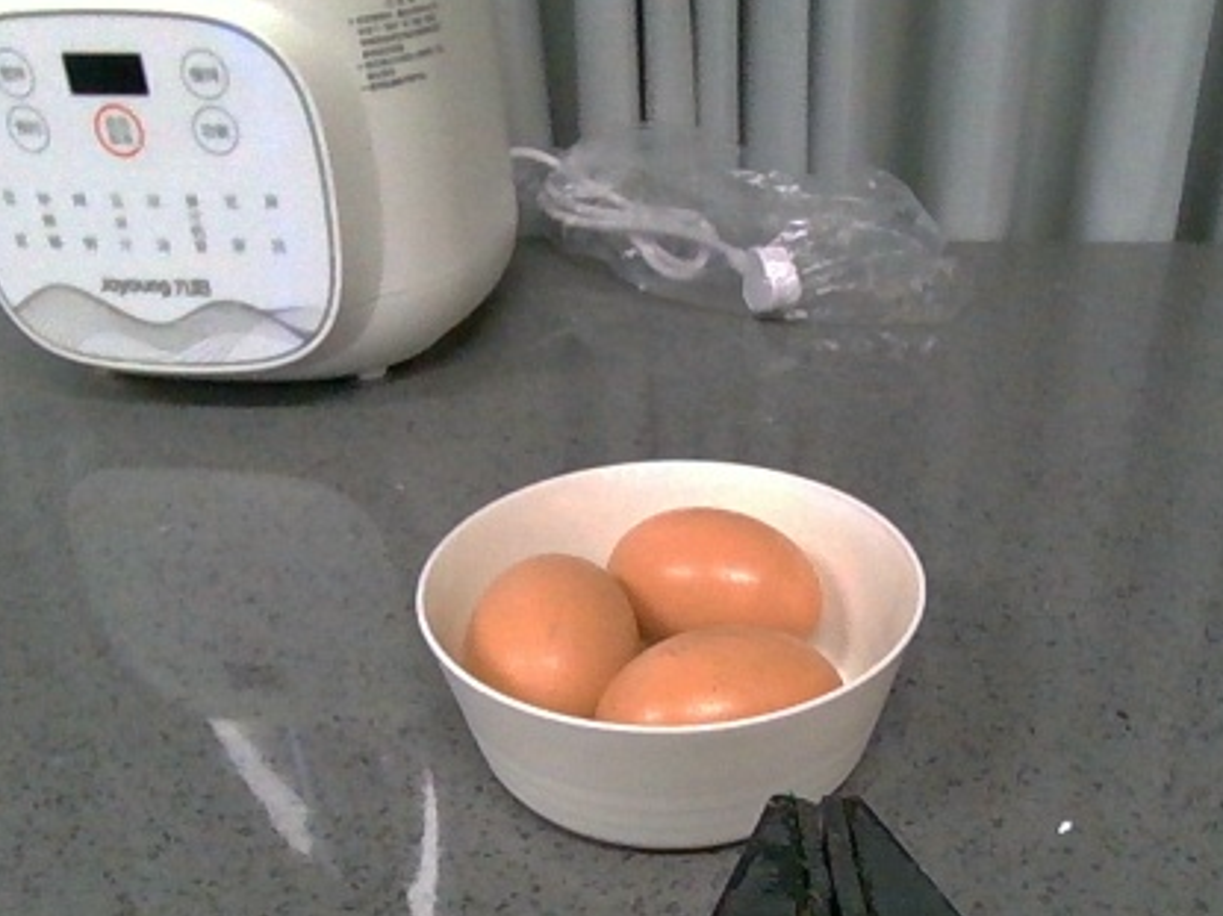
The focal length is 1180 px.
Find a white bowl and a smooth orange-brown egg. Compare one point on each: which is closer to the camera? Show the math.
White bowl: pixel (652, 787), depth ≈ 24.2 cm
Smooth orange-brown egg: pixel (699, 566), depth ≈ 29.9 cm
Comparison: 24.2 < 29.9
Answer: white bowl
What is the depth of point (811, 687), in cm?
25.5
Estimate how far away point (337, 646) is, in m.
0.340
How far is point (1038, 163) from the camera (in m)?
0.701
